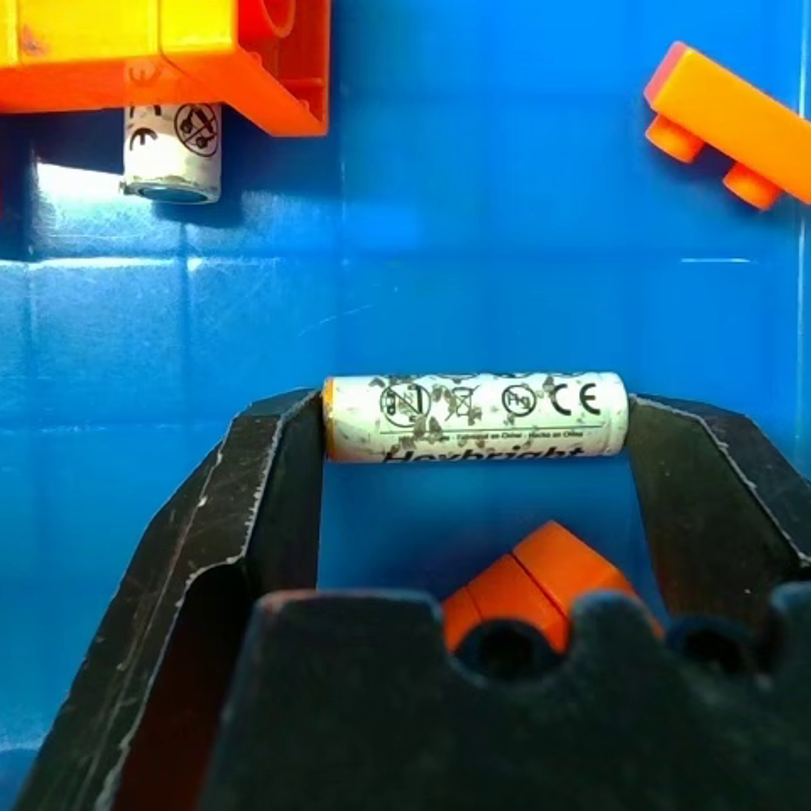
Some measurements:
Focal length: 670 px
Question: Give an estimate of the overall length of the slim whitish printed battery.
Answer: About 49 mm, I think.

Question: At what distance from the camera does the slim whitish printed battery appear?
Answer: It's roughly 104 mm from the lens.

Question: How far away does the big orange block sit from the point where this was shot?
Answer: It's about 78 mm away.

Question: What distance separates the slim whitish printed battery from the big orange block?
Answer: ~68 mm

Question: I'm curious how wide the slim whitish printed battery is.
Answer: It's about 13 mm across.

